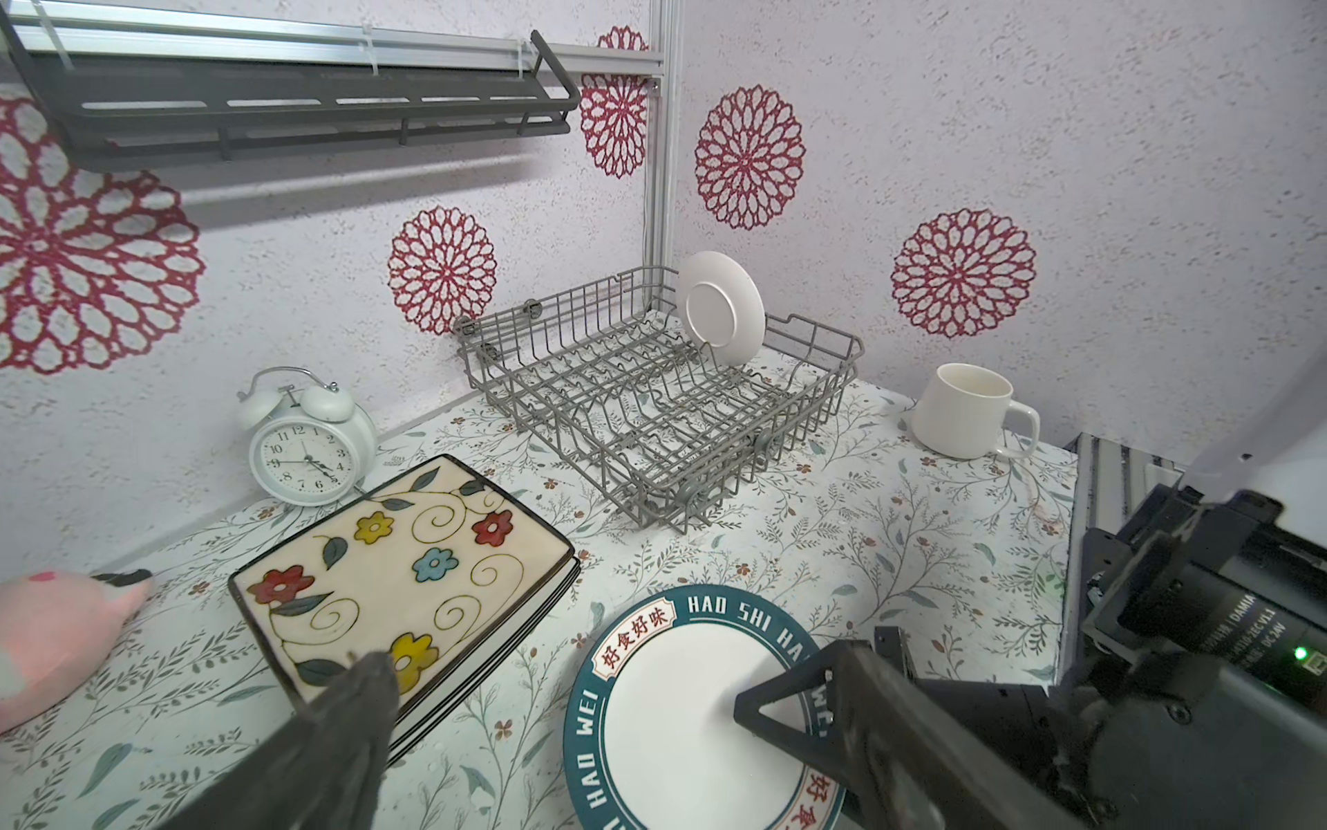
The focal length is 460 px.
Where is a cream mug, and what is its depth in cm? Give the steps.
Position in the image: (965, 404)
Edge pixels: (964, 458), (993, 371)
Span in the image = sqrt((993 - 964)**2 + (458 - 371)**2) = 92 px
True span ~ 11.1 cm
Distance = focal length * true span / span in the image = 460 * 11.1 / 92 = 55.5 cm
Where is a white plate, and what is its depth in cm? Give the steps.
Position in the image: (721, 309)
Edge pixels: (683, 322), (759, 293)
Span in the image = sqrt((759 - 683)**2 + (322 - 293)**2) = 81 px
True span ~ 12.6 cm
Distance = focal length * true span / span in the image = 460 * 12.6 / 81 = 71.6 cm
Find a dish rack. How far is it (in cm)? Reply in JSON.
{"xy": [670, 425], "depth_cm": 65.0}
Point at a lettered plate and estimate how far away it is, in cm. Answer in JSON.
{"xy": [665, 765], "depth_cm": 31.7}
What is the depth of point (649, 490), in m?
0.548
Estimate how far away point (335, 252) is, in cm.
56.1
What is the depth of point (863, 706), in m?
0.083
